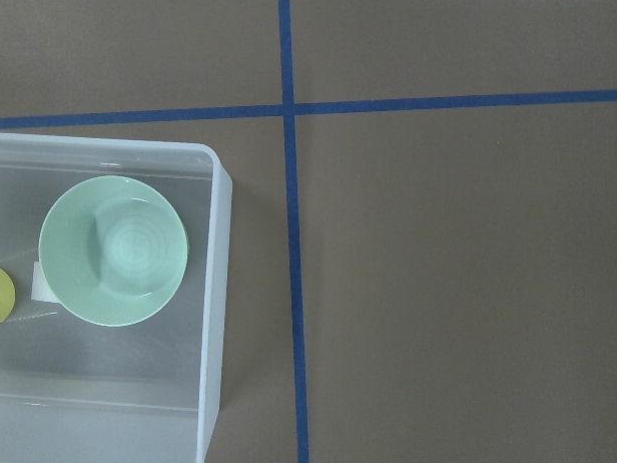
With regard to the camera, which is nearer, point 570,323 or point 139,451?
point 139,451

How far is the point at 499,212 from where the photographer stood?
40.4 cm

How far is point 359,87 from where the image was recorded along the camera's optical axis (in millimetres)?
403

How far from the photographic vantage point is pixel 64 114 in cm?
40.9

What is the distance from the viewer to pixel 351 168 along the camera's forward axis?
0.405m

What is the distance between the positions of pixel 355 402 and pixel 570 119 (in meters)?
0.308

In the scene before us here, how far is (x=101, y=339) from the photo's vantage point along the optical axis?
41.3cm

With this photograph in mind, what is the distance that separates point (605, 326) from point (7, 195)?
538mm

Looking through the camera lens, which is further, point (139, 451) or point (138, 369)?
point (138, 369)

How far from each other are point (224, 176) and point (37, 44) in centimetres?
21.7

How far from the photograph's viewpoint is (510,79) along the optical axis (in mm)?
401

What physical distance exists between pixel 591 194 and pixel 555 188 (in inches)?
1.24

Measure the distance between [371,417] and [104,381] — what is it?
23.8cm

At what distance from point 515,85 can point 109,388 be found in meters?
0.443

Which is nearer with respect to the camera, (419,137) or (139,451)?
(139,451)

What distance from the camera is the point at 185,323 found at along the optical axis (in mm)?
411

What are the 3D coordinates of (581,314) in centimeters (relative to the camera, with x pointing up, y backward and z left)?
(-7.2, -40.5, -23.7)

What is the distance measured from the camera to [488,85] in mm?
401

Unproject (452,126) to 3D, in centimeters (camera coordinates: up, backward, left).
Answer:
(9.0, -40.3, -12.4)

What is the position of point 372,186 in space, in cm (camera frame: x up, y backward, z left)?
(3.9, -40.5, -5.5)

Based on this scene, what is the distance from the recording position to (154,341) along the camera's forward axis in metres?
0.412
